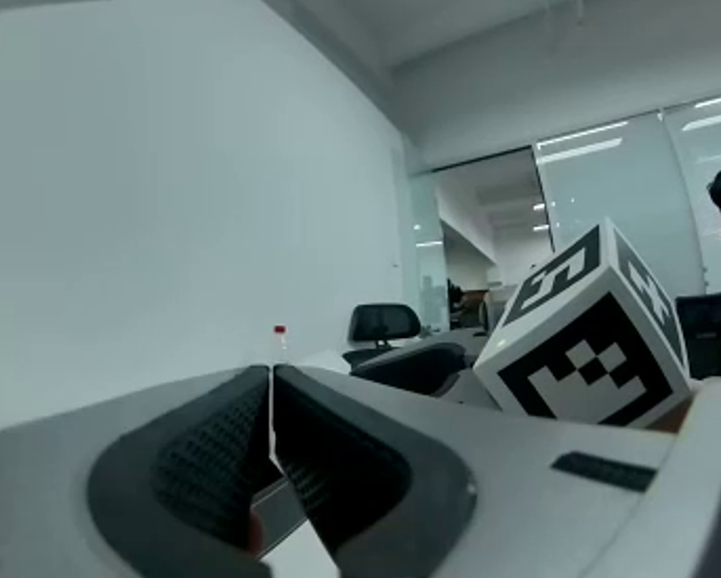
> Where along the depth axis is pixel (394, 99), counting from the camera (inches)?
It's roughly 105.6 in from the lens.
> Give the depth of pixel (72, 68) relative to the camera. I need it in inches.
About 16.0 in from the camera.
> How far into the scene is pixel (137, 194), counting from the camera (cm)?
59.9 cm.
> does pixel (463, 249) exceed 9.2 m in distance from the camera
No.
